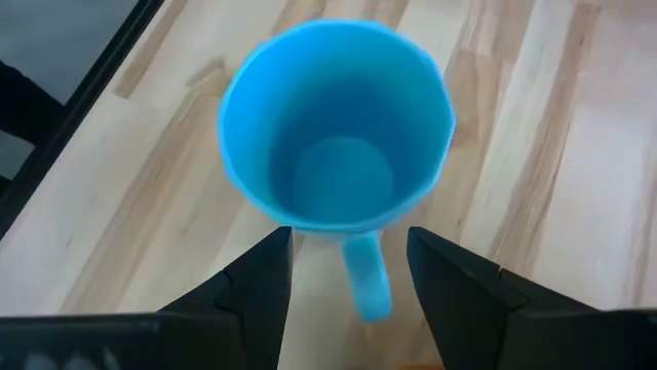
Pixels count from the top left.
Is 16 cm more than the distance from the fingertips to the blue mug near (337, 122)? Yes or no?
Yes.
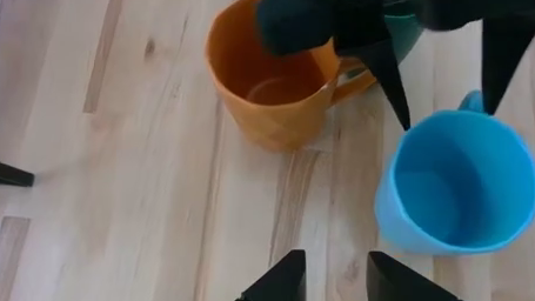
Is 20 cm more than the distance from the fingertips to the orange mug near (271, 85)? Yes or no?
No.
